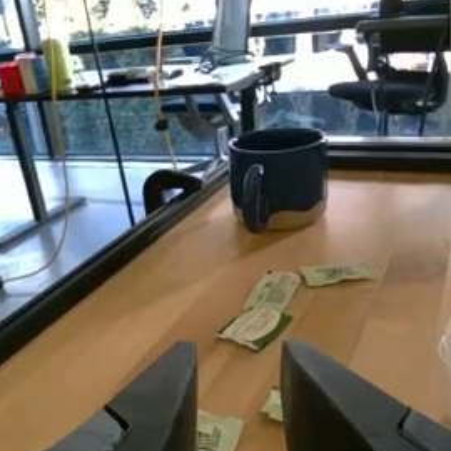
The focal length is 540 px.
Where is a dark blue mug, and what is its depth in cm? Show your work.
Pixel: (279, 162)
Endpoints: (230, 182), (326, 179)
Apparent span = sqrt((326 - 230)**2 + (182 - 179)**2) = 96 px
Physical span ~ 10.1 cm
Distance from the camera = focal length * physical span / apparent span = 540 * 10.1 / 96 = 56.8 cm
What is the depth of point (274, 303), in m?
0.443
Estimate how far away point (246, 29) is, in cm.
258.1
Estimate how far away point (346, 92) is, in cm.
286.0
